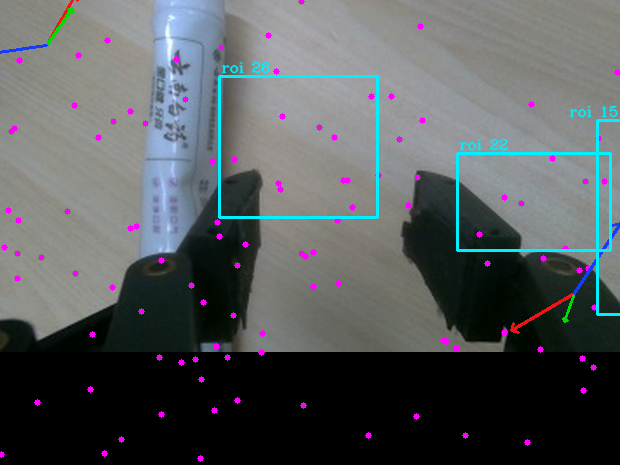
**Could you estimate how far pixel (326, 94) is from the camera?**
6.3 inches

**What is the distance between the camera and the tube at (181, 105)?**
5.3 inches

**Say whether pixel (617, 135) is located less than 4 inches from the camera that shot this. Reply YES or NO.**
NO

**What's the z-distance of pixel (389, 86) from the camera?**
6.2 inches

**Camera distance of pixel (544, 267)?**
2.6 inches

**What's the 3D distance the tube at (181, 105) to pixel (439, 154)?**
3.9 inches

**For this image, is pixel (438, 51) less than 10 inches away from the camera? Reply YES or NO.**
YES

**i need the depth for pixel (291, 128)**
6.3 inches

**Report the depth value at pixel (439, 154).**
6.0 inches

